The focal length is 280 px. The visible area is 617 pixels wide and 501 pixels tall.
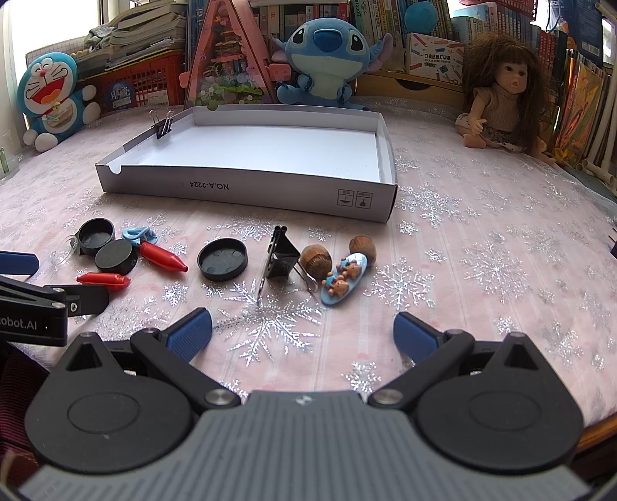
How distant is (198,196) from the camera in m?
0.243

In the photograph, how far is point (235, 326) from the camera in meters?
0.152

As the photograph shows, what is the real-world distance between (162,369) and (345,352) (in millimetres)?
101

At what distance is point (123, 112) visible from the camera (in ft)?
1.735

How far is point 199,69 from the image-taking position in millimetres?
437

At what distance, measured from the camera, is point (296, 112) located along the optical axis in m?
0.397

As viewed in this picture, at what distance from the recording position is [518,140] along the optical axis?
406 mm

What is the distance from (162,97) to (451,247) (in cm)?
66.3

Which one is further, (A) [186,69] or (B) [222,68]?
(A) [186,69]

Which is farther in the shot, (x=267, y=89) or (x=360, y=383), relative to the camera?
(x=267, y=89)

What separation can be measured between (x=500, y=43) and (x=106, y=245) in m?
0.614

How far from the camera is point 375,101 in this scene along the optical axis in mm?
513

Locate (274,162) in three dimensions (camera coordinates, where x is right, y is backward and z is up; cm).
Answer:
(-3.3, -30.6, 9.1)

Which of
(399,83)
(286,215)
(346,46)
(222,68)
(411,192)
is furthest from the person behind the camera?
(399,83)

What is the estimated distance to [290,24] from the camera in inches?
19.49

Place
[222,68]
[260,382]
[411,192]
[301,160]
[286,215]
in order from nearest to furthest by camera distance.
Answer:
[260,382] → [286,215] → [411,192] → [301,160] → [222,68]

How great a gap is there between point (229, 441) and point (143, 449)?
0.017 metres

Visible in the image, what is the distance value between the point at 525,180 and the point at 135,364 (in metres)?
0.466

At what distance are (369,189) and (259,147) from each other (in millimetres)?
186

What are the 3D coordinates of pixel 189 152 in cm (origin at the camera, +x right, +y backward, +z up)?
(-14.8, -33.6, 12.0)

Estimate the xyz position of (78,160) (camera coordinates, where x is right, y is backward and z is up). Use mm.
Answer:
(-372, -350, 139)

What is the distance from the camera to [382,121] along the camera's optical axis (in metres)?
0.346

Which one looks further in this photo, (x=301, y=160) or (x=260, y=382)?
(x=301, y=160)
